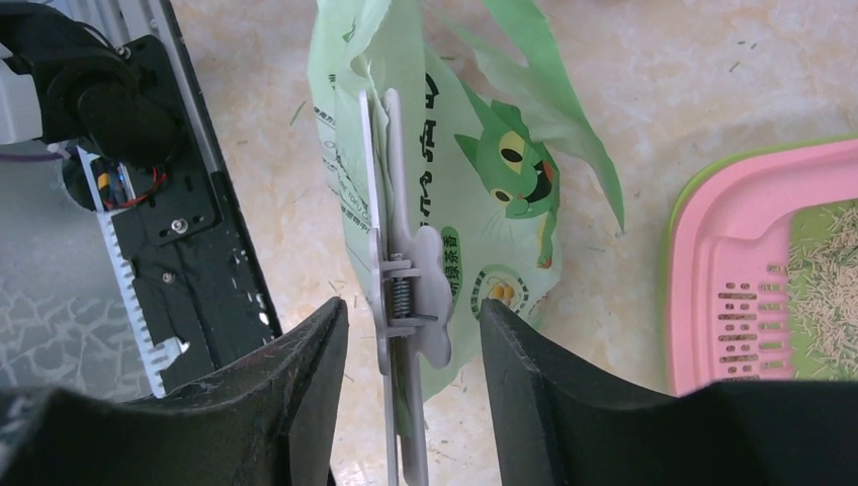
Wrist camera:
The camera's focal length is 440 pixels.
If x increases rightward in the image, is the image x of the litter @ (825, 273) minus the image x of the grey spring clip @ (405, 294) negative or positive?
Positive.
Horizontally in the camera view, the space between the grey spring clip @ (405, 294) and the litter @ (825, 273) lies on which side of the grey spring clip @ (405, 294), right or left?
Right.
